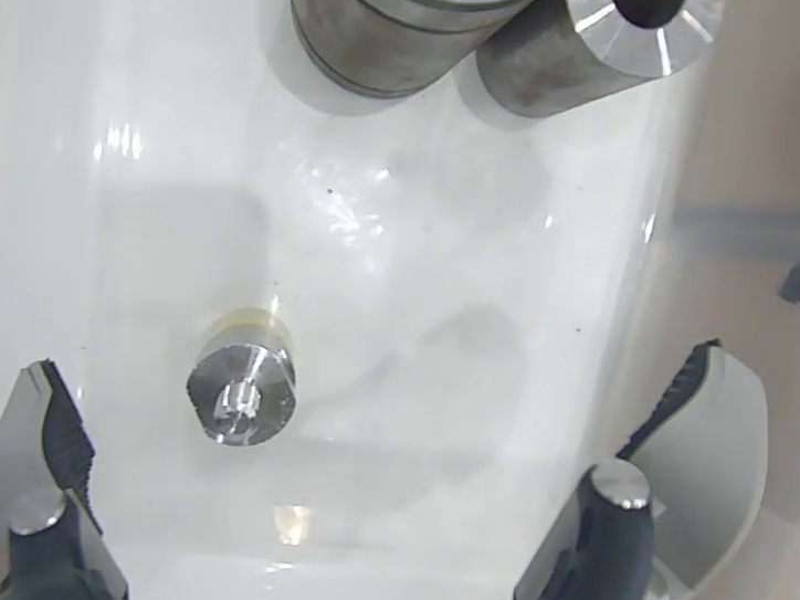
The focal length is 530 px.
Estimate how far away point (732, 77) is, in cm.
14.6
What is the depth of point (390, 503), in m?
0.18
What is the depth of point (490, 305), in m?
0.17
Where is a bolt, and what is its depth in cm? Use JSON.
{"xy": [240, 397], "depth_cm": 11.4}
